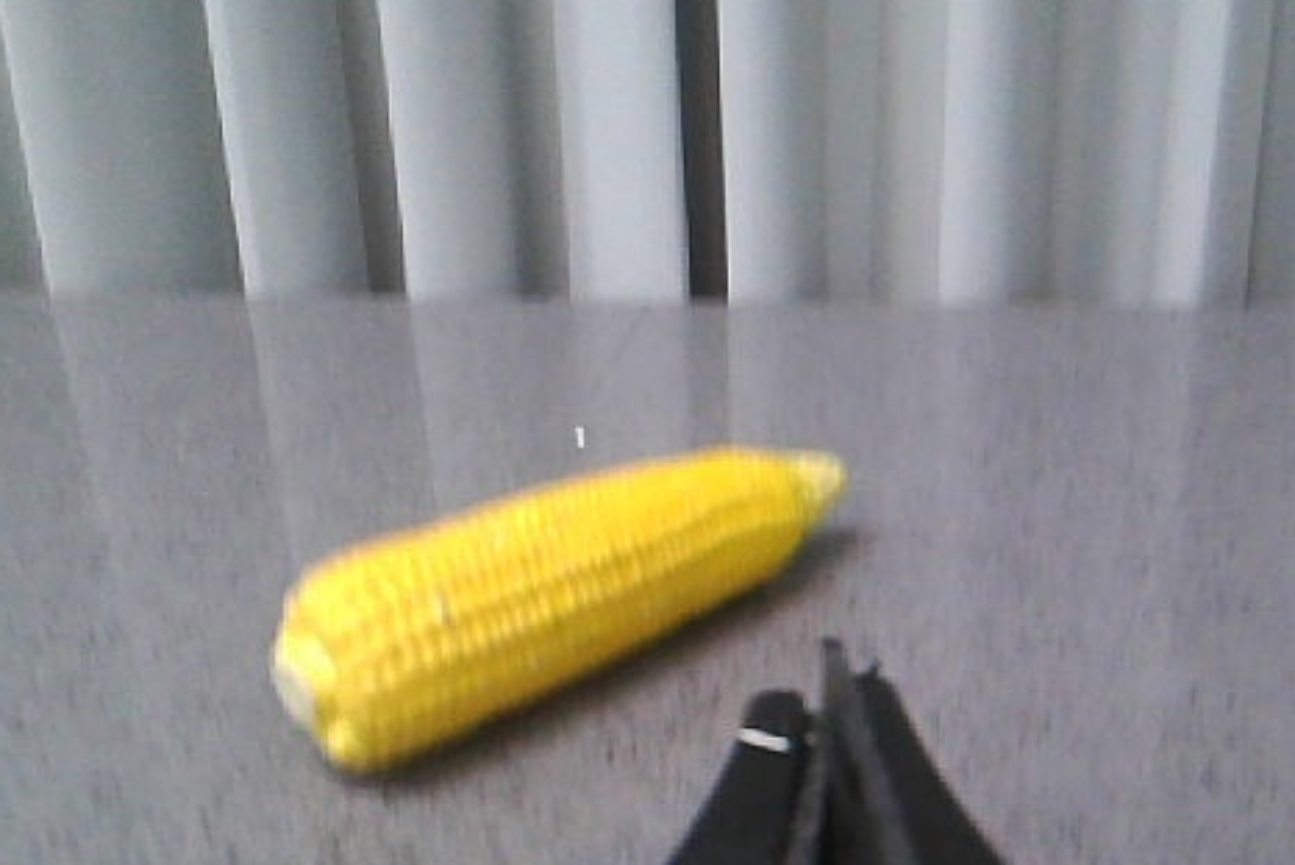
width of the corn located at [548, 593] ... 5 cm
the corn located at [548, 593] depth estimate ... 34 cm
